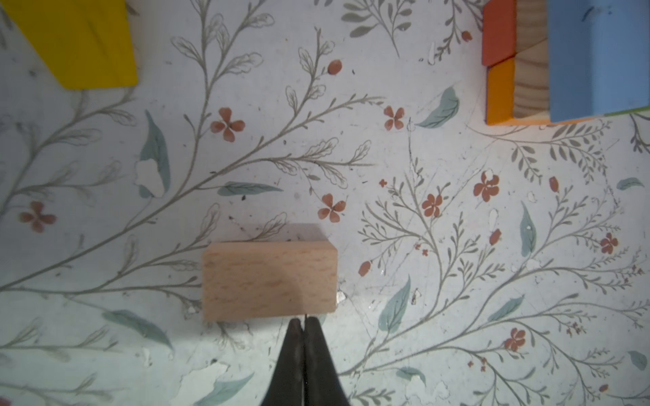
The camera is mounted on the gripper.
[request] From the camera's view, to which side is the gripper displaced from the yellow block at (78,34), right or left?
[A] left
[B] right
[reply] [B] right
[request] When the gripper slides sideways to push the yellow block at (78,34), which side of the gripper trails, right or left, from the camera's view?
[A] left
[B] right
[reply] [B] right
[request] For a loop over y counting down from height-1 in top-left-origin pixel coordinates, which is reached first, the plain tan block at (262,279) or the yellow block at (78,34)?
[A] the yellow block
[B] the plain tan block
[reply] [B] the plain tan block
